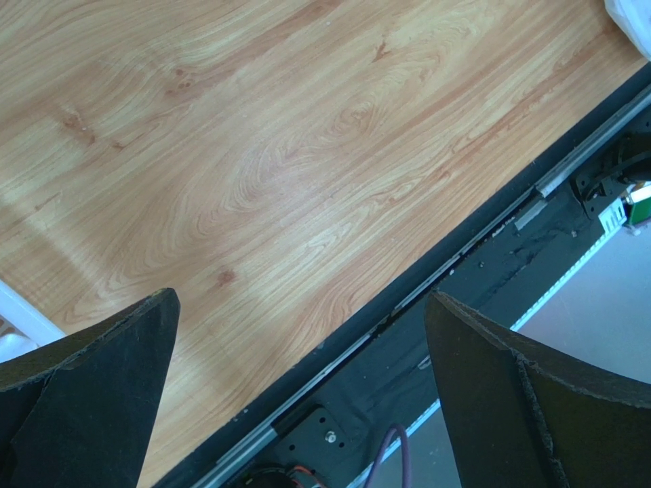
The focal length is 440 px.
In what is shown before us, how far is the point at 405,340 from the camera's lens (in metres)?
0.491

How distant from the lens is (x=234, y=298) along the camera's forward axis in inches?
15.84

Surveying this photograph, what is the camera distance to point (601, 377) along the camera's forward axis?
8.3cm

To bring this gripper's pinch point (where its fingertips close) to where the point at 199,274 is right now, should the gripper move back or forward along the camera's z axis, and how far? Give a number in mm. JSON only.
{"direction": "forward", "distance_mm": 236}

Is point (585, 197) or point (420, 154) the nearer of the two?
point (420, 154)

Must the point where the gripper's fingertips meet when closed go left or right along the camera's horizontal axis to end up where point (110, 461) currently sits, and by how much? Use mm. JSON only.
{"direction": "left", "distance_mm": 40}

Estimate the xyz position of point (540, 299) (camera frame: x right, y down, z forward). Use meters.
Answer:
(0.271, 0.071, 0.569)

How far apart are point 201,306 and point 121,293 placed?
69 millimetres

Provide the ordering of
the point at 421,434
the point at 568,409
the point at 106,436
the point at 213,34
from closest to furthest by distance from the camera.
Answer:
1. the point at 568,409
2. the point at 106,436
3. the point at 213,34
4. the point at 421,434

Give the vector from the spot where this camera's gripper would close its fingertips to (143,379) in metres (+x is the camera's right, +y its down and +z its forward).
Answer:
(-0.040, 0.016, -0.035)

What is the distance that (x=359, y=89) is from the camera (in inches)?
16.90

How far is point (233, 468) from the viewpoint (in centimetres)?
42.3

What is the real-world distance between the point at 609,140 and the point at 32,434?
0.687 m

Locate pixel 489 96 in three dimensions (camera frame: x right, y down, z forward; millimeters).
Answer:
(182, -164, 500)

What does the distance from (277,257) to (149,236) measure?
0.116 metres

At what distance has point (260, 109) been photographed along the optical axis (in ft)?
1.279

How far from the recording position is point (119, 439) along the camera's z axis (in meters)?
0.100

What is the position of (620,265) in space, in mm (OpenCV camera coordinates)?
(414, 30, 635)

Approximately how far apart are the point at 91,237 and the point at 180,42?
175 mm

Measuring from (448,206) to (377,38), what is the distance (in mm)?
191

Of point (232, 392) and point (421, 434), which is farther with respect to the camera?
point (421, 434)

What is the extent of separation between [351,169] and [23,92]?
280 mm

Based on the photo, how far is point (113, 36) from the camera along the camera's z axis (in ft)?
1.089

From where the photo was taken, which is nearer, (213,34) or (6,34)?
(6,34)

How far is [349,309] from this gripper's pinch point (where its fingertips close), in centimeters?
31.4

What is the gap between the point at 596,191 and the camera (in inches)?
23.05

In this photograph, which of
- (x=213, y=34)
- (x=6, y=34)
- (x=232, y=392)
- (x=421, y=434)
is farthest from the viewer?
(x=421, y=434)
